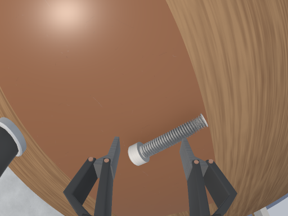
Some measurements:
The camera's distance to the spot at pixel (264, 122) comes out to 19.1 centimeters.
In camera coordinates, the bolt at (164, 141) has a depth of 18.0 centimeters.
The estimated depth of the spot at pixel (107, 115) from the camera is 19.0 centimeters.
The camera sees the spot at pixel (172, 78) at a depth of 16.5 centimeters.
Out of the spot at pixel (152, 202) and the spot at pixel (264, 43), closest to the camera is the spot at pixel (264, 43).
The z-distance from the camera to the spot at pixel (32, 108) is 18.8 centimeters.
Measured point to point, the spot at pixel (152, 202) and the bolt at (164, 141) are 21.2 centimeters apart.
